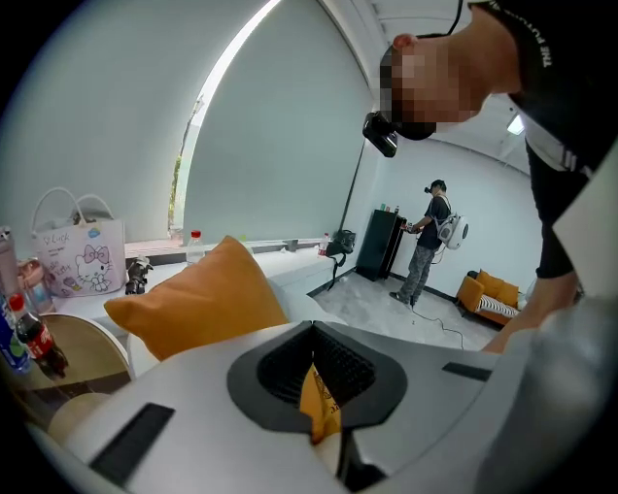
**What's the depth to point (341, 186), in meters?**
Depth: 1.449 m.

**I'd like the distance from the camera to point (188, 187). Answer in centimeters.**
44.6 cm.

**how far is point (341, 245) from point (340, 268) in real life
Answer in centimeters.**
That's roughly 27.3 cm.

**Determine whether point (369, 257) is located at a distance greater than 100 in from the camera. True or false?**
False

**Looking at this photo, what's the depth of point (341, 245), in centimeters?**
162.3 cm, roughly.

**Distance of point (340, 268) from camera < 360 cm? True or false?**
True

